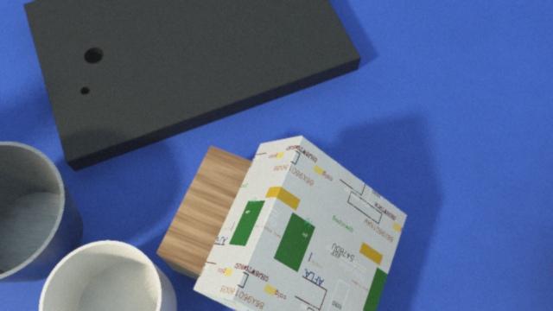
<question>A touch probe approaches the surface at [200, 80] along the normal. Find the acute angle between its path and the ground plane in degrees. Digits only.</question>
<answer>90</answer>
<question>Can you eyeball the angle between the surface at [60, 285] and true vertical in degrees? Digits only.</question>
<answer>1</answer>
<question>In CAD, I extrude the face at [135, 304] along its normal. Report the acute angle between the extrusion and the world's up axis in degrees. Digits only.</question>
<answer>0</answer>
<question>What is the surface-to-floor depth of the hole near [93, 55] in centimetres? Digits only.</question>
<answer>0.9</answer>
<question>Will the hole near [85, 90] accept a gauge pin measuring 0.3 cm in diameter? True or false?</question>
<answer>True.</answer>
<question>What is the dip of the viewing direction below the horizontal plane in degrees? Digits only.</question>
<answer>67</answer>
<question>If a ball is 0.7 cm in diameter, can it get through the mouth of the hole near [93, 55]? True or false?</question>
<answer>True.</answer>
